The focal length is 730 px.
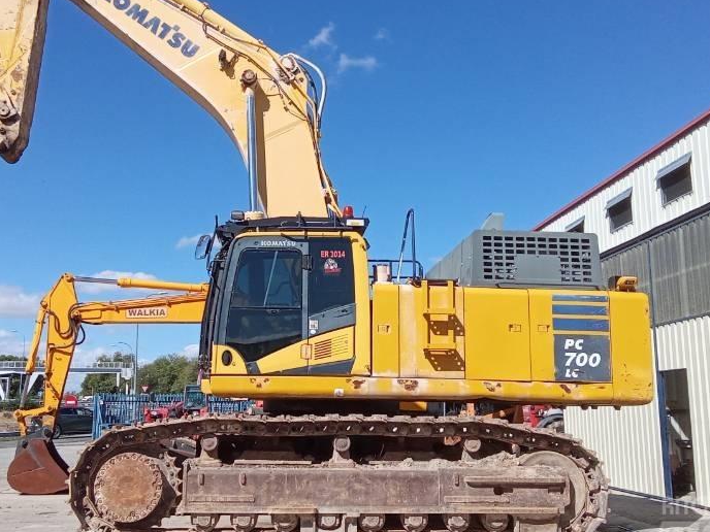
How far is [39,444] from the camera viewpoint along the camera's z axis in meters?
12.4

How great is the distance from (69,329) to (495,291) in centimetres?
810

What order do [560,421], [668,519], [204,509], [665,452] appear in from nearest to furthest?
[204,509]
[668,519]
[665,452]
[560,421]

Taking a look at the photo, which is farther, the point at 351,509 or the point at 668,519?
the point at 668,519

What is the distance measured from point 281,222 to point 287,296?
0.90 metres

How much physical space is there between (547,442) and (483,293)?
5.89ft

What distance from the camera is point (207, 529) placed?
7703 millimetres

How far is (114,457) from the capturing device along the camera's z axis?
25.4 feet

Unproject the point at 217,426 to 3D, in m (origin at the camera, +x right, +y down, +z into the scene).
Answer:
(-1.48, 1.72, 7.79)

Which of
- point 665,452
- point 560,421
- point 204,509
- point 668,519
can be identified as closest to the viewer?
point 204,509

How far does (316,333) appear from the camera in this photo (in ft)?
26.1

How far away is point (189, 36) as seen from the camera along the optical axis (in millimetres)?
10087

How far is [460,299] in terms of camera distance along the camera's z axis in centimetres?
829

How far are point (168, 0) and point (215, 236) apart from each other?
3878 millimetres

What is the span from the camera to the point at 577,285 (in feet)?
29.1

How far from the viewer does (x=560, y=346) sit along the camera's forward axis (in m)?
8.36

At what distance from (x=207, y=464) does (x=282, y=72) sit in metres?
5.29

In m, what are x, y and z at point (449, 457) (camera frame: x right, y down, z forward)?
(1.06, 2.16, 8.27)

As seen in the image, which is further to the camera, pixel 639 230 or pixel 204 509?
pixel 639 230

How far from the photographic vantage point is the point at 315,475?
773cm

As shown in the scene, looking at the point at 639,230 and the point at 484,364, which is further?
the point at 639,230

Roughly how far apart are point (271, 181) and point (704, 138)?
7302 mm

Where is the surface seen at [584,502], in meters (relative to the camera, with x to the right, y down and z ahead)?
(2.52, 2.60, 8.11)
